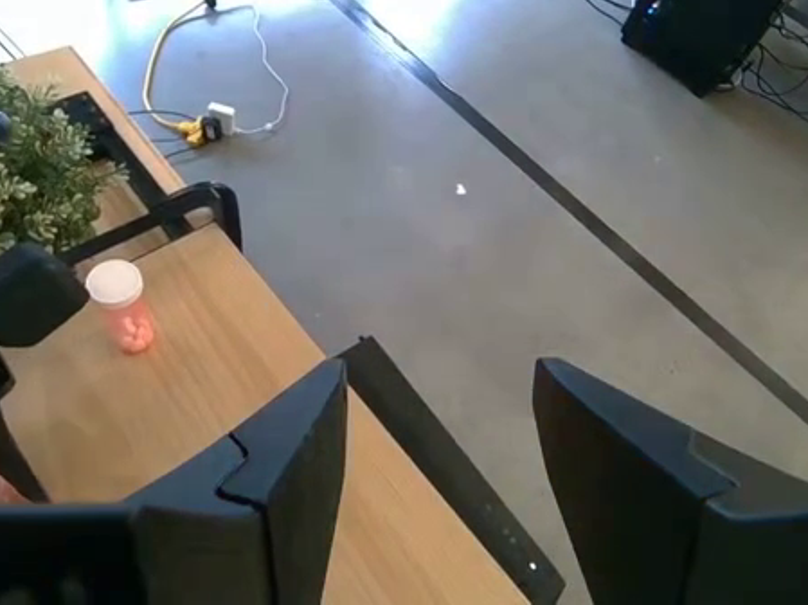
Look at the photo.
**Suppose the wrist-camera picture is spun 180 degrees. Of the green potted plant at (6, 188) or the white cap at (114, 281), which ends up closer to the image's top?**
The white cap.

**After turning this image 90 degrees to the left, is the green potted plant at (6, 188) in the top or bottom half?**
Bottom.

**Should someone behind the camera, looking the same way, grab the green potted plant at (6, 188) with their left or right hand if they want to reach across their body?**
Right.

